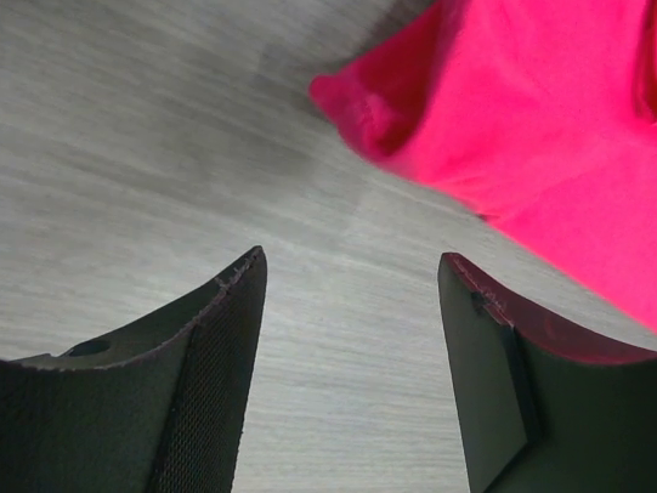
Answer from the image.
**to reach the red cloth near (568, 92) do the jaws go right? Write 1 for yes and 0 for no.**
1

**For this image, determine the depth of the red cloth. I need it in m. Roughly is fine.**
~0.23 m

